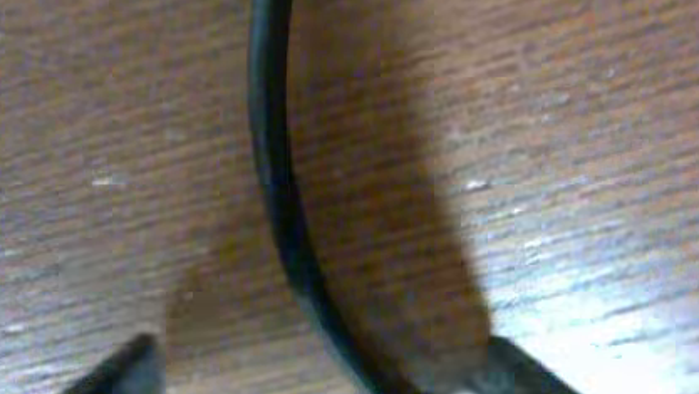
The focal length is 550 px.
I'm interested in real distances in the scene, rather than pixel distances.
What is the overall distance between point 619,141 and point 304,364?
0.219 feet

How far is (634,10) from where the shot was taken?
0.282 feet

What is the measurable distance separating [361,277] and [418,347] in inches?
0.66

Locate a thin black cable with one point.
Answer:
(267, 113)

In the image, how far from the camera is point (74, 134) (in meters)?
0.090

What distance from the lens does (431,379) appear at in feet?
0.334

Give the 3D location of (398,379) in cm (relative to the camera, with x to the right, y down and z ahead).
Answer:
(0.9, 3.3, 10.1)

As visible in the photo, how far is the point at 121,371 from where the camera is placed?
0.255ft

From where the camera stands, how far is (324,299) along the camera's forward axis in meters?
0.096

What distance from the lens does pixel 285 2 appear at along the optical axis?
84 millimetres

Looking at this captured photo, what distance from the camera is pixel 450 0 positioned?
0.085m

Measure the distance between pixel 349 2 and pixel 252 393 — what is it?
2.83 inches

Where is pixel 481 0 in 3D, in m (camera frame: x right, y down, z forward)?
(0.021, -0.031, 0.085)

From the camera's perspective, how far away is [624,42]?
0.087 meters

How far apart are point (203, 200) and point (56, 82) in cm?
3.2
